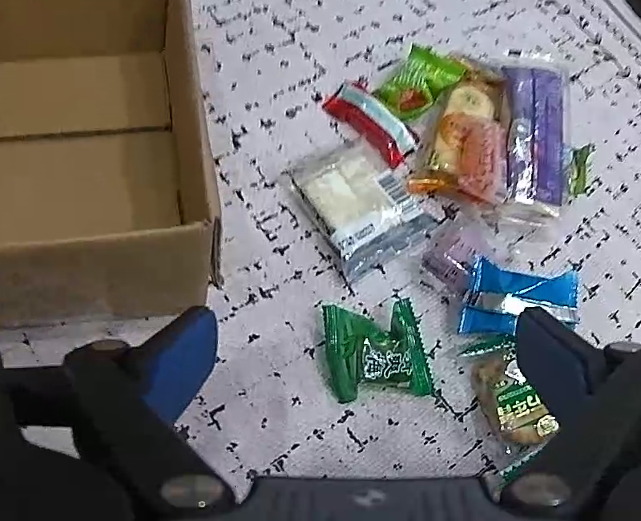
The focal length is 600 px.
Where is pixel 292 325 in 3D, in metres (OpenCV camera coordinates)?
(-0.016, 0.036, 0.332)

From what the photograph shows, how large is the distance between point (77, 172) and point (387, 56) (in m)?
0.24

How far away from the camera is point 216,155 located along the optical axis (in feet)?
1.23

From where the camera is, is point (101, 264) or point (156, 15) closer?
point (101, 264)

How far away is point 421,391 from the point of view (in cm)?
31.8

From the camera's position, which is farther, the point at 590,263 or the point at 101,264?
the point at 590,263

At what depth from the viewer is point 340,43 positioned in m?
0.43

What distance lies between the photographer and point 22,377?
0.09 meters

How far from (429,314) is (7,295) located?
0.23 m

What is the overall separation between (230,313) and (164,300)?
0.06 meters

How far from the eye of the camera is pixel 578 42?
19.04 inches

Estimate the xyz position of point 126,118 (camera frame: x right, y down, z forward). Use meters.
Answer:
(-0.122, -0.085, 0.351)

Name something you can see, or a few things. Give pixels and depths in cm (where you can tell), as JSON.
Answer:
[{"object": "green candy", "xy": [376, 357], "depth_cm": 30.1}, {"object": "blue pack", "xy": [517, 296]}, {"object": "empty cardboard box", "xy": [40, 128], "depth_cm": 33.6}, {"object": "purple pack", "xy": [537, 136], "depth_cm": 36.9}, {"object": "white cracker pack", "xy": [360, 208], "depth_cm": 35.2}]

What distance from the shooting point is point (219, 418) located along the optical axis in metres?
0.30

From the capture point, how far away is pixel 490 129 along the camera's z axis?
1.176ft

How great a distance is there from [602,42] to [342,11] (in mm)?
251

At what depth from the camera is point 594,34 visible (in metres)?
0.49

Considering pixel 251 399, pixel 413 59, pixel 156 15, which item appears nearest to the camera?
pixel 251 399
